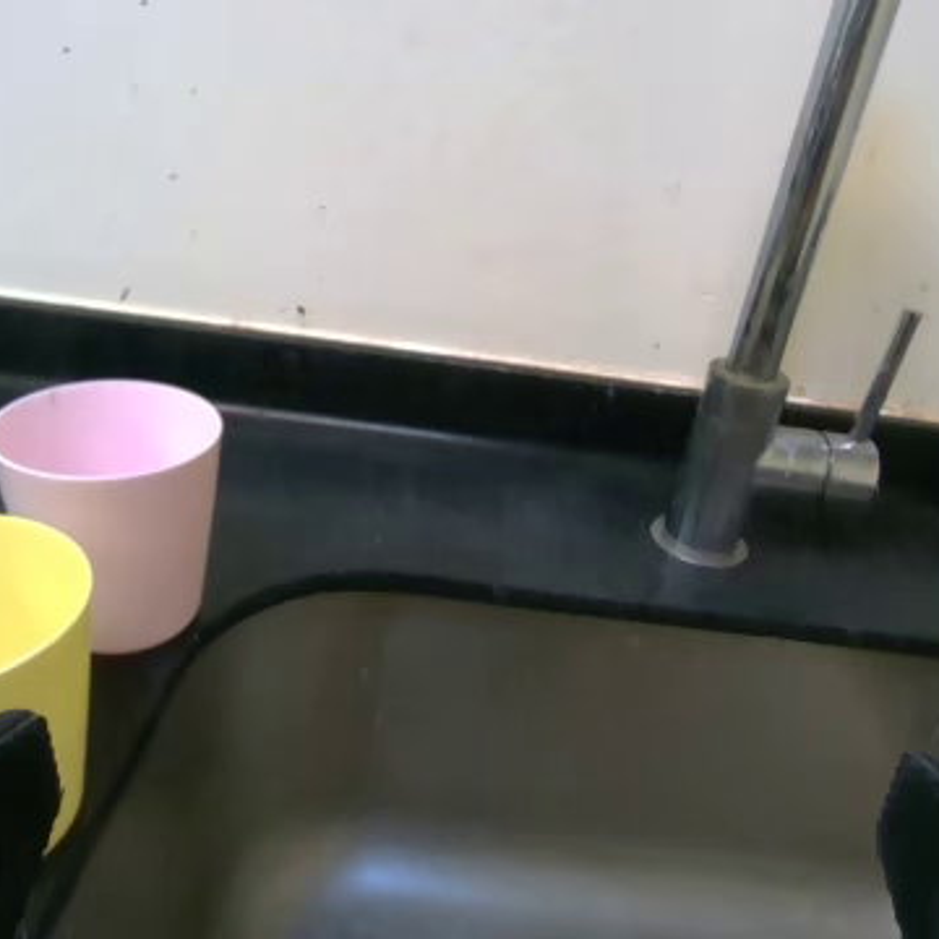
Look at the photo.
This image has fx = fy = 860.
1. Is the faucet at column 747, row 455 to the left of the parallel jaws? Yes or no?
No.
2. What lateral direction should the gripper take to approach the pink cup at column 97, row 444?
left
